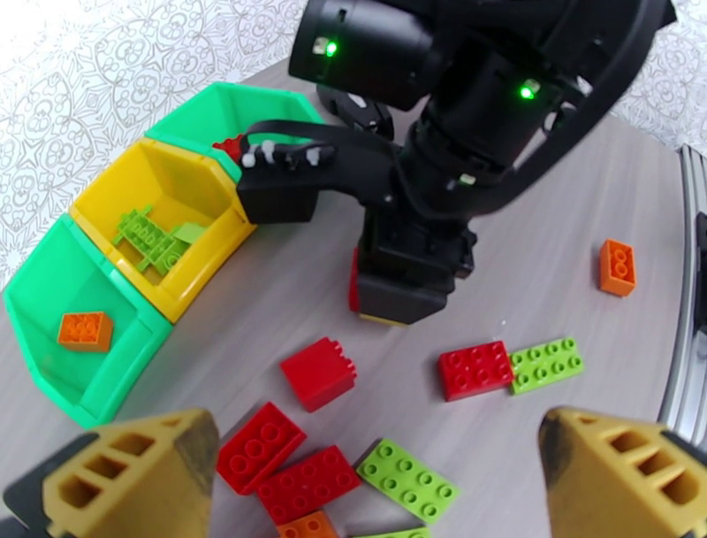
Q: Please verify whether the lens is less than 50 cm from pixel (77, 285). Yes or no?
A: yes
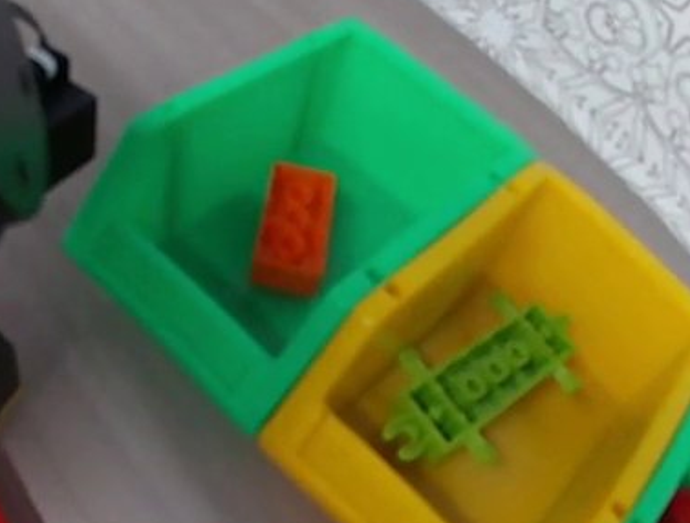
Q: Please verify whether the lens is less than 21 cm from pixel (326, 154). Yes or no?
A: no
